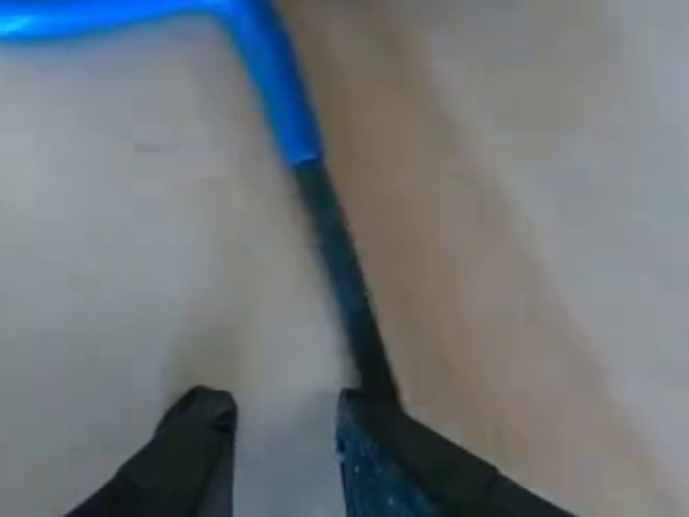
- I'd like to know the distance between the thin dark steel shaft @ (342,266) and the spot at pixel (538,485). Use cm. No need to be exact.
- 5 cm
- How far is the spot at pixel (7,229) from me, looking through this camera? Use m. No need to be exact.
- 0.09 m
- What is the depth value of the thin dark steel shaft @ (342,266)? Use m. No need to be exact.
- 0.11 m
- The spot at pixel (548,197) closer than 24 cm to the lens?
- yep
